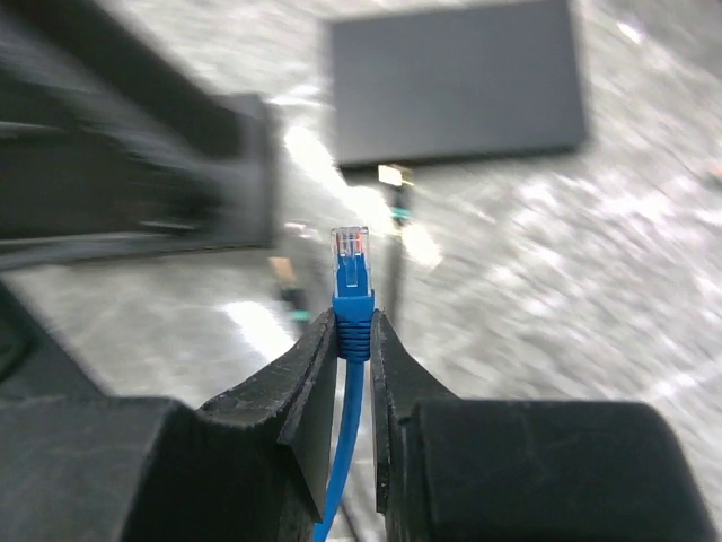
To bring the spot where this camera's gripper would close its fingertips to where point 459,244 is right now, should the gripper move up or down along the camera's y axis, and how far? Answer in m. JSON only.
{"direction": "up", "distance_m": 0.034}

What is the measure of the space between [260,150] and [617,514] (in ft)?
0.927

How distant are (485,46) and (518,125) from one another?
5.5cm

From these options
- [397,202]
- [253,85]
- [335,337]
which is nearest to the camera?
[335,337]

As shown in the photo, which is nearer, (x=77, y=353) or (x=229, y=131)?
(x=229, y=131)

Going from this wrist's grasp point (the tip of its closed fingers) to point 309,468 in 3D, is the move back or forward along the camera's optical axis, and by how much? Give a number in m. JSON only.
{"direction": "back", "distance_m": 0.064}

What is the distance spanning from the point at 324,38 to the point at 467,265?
0.175 metres

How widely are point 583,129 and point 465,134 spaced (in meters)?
0.070

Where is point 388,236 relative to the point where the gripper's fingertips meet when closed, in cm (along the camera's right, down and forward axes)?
(1.8, -3.9, 14.2)

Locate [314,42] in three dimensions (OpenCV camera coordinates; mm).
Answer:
(-40, -162, 316)

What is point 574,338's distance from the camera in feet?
0.889

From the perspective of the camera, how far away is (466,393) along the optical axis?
0.896ft

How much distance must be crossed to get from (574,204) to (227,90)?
0.827 feet

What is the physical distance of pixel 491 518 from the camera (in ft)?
0.095

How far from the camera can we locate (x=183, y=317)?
299mm

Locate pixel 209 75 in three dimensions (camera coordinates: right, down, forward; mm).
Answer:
(-117, -141, 322)

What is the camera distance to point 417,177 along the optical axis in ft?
0.966

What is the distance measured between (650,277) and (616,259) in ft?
0.074

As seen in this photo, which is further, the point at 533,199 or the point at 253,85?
the point at 253,85

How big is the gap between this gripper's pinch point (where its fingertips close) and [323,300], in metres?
0.143

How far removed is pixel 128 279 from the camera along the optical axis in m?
0.307

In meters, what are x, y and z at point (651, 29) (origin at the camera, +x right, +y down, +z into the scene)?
(0.188, -0.159, 0.292)

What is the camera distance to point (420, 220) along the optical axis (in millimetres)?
291

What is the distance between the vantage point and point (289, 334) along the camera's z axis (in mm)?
290

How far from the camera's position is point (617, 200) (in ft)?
0.917

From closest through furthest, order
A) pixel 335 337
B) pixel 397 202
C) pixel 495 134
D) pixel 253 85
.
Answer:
pixel 335 337 < pixel 495 134 < pixel 397 202 < pixel 253 85

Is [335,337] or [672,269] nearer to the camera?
[335,337]
